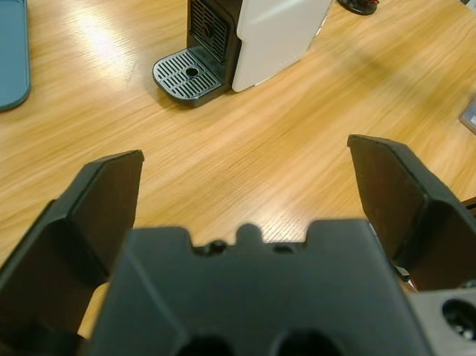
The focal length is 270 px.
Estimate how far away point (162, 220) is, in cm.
31.1
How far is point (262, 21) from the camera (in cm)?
31.8
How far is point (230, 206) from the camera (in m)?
0.337
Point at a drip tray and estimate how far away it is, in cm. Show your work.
Location: (180, 74)
Opposite edges: (164, 58), (207, 101)
Apparent size = √((207 - 164)² + (101 - 58)²) = 61 px
True size ≈ 8.8 cm
Depth = focal length · true size / apparent size = 270 · 8.8 / 61 = 39.0 cm
